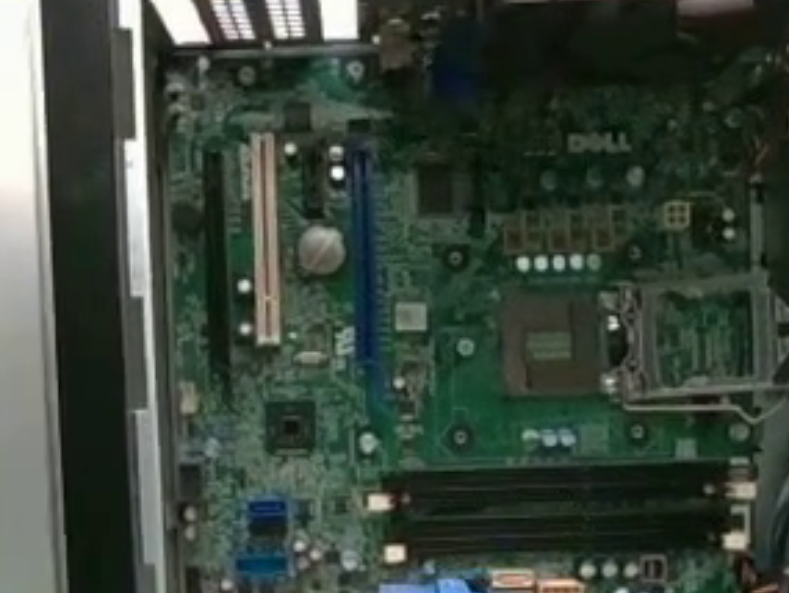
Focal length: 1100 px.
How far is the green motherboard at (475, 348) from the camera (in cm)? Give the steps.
Physical size ≈ 19.6 cm
Endpoints: (473, 100), (477, 573)
Size in the image = √((477 - 473)² + (573 - 100)²) = 473 px
Distance = focal length × physical size / size in the image = 1100 × 19.6 / 473 = 45.6 cm
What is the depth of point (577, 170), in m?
0.452
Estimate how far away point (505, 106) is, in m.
0.451
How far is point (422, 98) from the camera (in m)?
0.450
